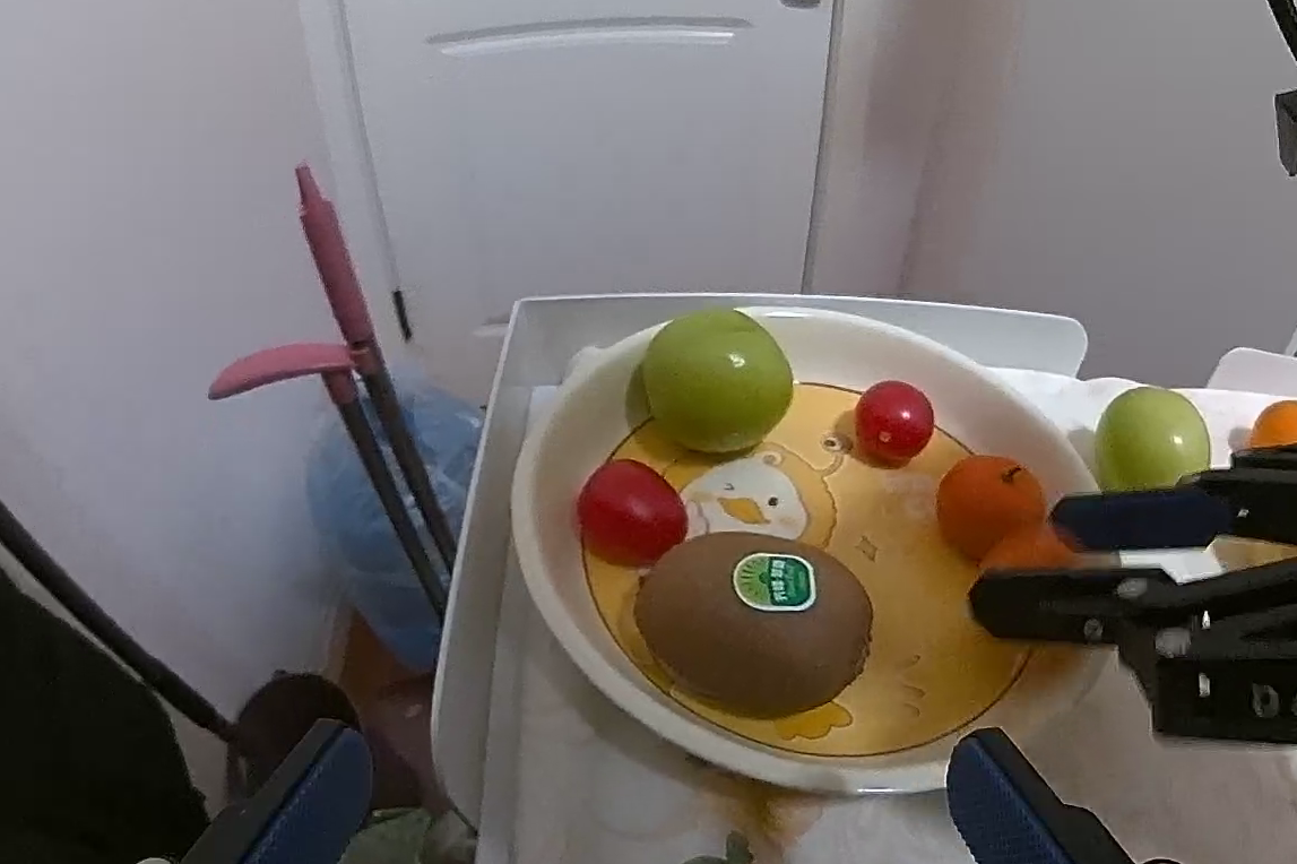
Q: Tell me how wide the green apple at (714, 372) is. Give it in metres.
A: 0.048
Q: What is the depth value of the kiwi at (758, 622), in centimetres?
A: 16.7
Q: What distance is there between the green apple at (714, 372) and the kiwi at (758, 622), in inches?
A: 3.6
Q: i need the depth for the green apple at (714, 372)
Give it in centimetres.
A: 22.2
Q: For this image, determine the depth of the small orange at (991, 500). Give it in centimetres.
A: 21.0
